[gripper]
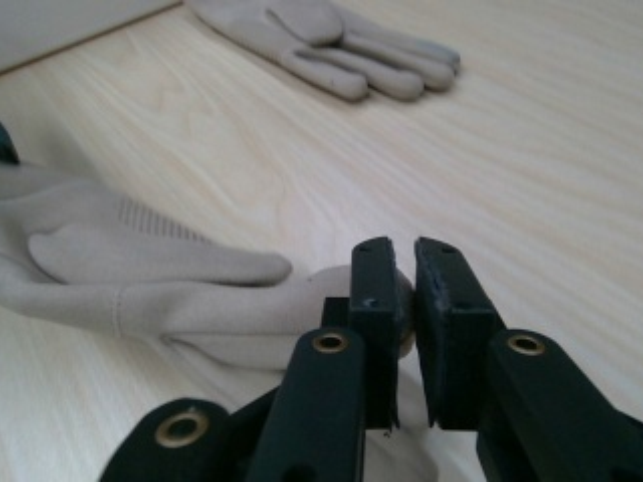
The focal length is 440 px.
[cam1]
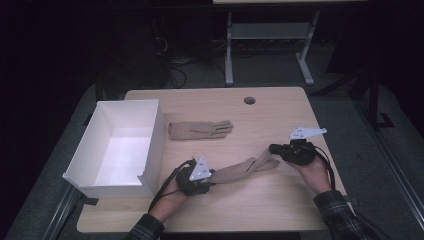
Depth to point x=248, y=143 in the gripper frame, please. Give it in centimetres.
I'd say 25.6 cm.
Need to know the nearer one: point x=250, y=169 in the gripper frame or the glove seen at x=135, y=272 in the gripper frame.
Closer: the glove seen at x=135, y=272 in the gripper frame
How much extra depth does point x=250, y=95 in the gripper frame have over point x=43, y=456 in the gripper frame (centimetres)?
Something like 12.4 cm.
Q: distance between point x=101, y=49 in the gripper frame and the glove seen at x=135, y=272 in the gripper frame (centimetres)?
25.2 cm or so.
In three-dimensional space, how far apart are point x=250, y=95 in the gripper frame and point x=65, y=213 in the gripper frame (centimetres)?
Close to 13.2 cm.
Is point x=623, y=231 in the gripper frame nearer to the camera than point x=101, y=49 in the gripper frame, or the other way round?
Point x=623, y=231 in the gripper frame is in front.
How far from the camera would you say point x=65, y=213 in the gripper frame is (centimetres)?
Point x=65, y=213 in the gripper frame sits about 21.2 cm away.
